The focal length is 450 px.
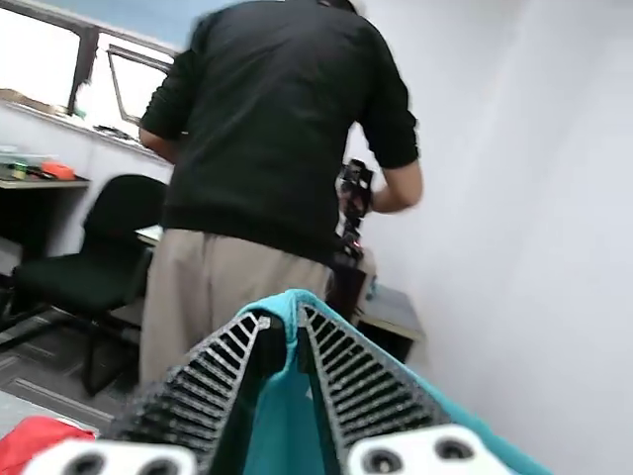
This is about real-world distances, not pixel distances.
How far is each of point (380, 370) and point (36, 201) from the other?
2.59m

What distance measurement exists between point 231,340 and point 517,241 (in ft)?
4.17

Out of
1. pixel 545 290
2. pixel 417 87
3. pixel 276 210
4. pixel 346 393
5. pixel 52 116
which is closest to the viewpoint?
pixel 346 393

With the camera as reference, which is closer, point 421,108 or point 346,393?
point 346,393

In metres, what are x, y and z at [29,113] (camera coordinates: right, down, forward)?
(-1.407, -0.607, 2.302)

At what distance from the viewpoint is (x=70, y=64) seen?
2.28m

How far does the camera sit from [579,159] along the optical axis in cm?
110.0

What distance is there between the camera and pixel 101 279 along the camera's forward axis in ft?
6.33

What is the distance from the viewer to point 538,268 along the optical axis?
1.12 m

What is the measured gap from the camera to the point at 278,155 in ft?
2.38

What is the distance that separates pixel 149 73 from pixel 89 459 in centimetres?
201.2

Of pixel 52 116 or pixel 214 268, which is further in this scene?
pixel 52 116

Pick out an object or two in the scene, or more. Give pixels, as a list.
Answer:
- teal shirt (282,427)

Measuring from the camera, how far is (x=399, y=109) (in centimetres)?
82.5

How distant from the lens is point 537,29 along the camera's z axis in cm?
142.9

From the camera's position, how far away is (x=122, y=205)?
216.4 cm

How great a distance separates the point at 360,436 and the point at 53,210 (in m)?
2.59

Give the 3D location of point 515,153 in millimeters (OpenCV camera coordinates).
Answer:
(634, -236, 1359)
